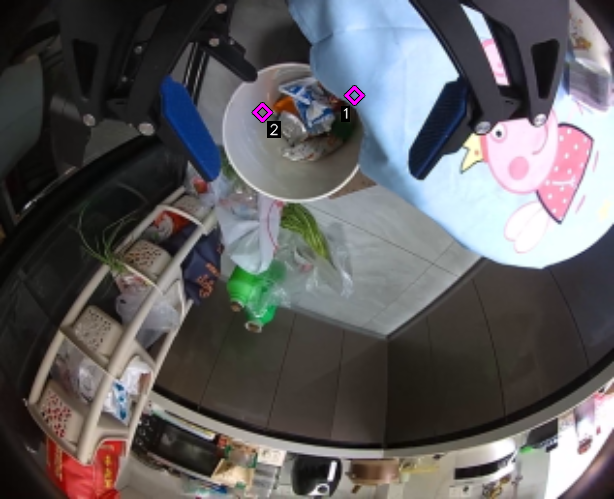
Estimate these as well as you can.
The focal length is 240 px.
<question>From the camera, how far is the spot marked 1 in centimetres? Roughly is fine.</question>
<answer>Approx. 16 cm.</answer>
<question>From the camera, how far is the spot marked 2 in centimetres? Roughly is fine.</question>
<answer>Approx. 39 cm.</answer>
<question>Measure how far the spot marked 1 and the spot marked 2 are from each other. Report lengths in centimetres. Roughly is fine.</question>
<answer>Approx. 29 cm.</answer>
